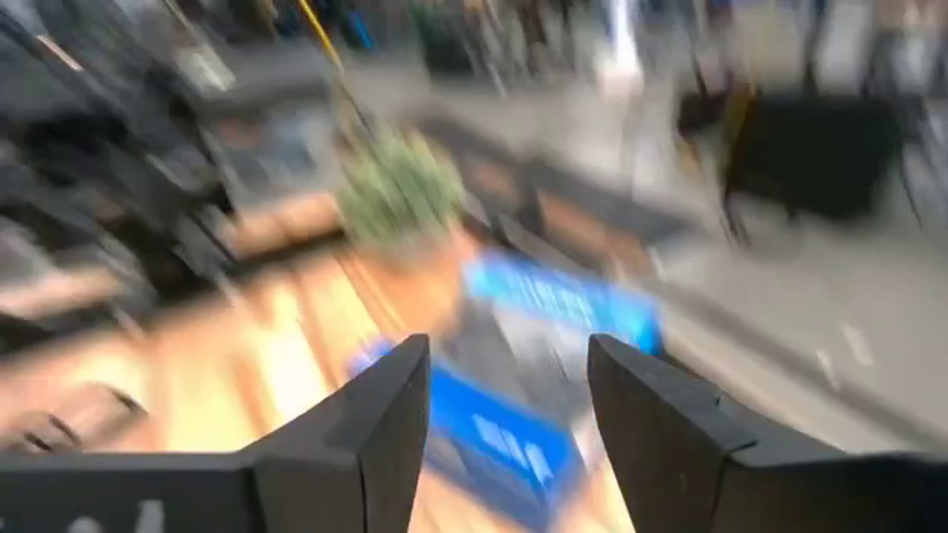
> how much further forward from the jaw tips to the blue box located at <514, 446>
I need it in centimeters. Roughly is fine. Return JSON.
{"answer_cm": 14}
